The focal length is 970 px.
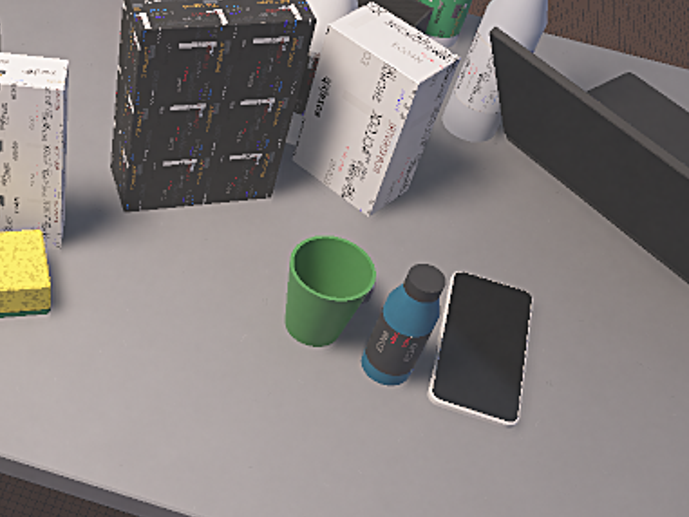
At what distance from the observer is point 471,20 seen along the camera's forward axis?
4.165 feet

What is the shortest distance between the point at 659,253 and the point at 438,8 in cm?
37.7

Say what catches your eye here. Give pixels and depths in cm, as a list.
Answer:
- laptop (671, 192): 89.4 cm
- box (8, 141): 76.6 cm
- phone (481, 349): 89.3 cm

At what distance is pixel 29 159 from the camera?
2.565 feet

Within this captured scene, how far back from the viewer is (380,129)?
36.35 inches

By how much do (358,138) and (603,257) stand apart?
0.277 meters

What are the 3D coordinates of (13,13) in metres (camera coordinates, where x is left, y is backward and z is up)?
(0.376, -1.083, 0.282)

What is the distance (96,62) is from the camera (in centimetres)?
105.7

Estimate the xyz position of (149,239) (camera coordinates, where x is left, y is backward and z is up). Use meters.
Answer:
(0.182, -0.898, 0.019)

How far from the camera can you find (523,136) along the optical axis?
1.078m

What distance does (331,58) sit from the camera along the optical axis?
3.020ft

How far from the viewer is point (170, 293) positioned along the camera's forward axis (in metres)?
0.860

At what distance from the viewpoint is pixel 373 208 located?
982mm

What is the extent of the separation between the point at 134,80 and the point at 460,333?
1.194 feet
